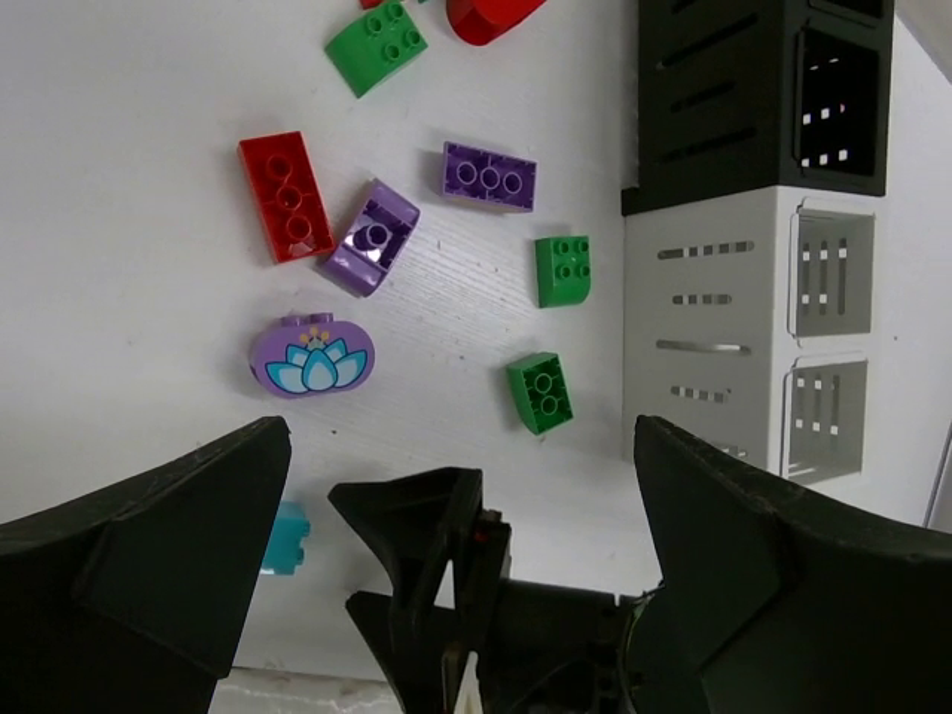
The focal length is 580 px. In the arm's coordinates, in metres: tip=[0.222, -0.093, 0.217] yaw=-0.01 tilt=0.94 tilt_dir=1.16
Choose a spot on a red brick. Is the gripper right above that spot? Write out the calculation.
Red brick: at (283, 194)
Going straight down, the gripper lands at: (312, 381)
Gap right in the image ≈ -0.011 m
Gap up in the image ≈ 0.099 m
Image right, in the arm's axes = (cos(yaw), sin(yaw)) = (cos(-0.01), sin(-0.01)) = (1.000, -0.010)
Image up, in the arm's axes = (-sin(yaw), cos(yaw)) = (0.010, 1.000)
Move = gap right × image right + gap up × image up = -0.011 × (1.000, -0.010) + 0.099 × (0.010, 1.000) = (-0.010, 0.099) m
Goal = tip + move = (0.222, -0.093) + (-0.010, 0.099) = (0.212, 0.006) m
Length of the move = √((-0.010)² + 0.099²) = 0.100 m
Lined up (within 0.02 m)? 0.100 ≥ 0.02, so no
